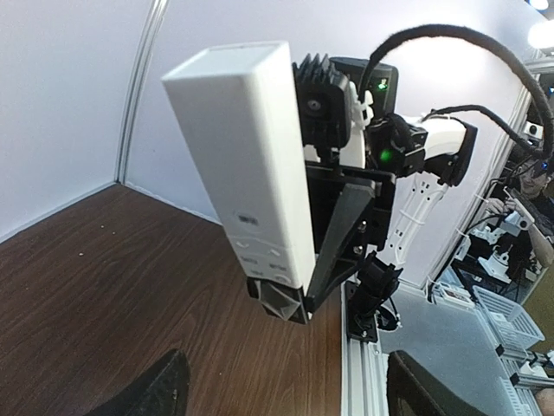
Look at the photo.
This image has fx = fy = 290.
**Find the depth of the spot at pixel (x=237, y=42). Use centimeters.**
I'd estimate 65.6cm.

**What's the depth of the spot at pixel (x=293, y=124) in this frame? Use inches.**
It's about 3.2in away.

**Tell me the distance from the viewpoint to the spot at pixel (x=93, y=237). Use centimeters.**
Its depth is about 53.6cm.

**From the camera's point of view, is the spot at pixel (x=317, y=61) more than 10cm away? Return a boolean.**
True

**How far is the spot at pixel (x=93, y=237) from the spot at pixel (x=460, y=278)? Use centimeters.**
~123.8cm

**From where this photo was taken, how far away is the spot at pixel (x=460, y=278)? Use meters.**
Approximately 1.014m.

